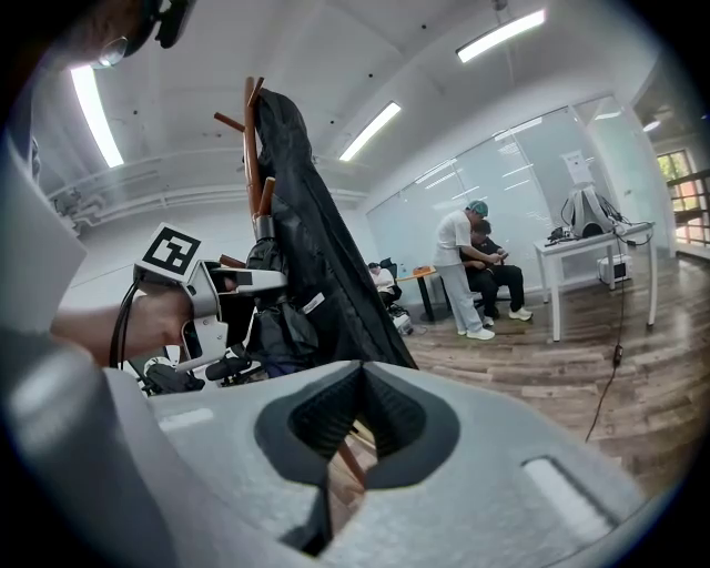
Prompt: Is the camera closer to the spot at <503, 331> than to the spot at <297, 260>? Reply YES or NO.
Response: NO

Prompt: The spot at <240, 253> or the spot at <252, 344>: which one is nearer the camera?
Response: the spot at <252, 344>

Prompt: farther from camera: the spot at <476, 182> than the spot at <355, 161>? Reply YES or NO.
Response: NO

Prompt: For this image, determine the depth of the spot at <393, 272>.
Response: roughly 10.9 ft

Prompt: what is distance between the spot at <393, 272> and the spot at <476, 182>
Response: roughly 7.2 ft

Prompt: Any idea how far the spot at <240, 253> is from the spot at <297, 260>?
Response: roughly 9.7 ft

